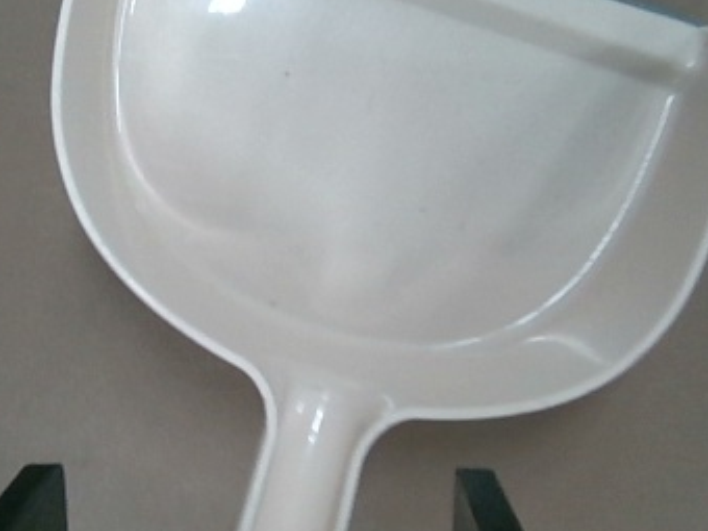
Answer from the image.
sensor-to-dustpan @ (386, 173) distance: 29.7 cm
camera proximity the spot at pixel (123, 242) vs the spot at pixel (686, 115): the spot at pixel (123, 242)
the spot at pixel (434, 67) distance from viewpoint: 29.8 cm
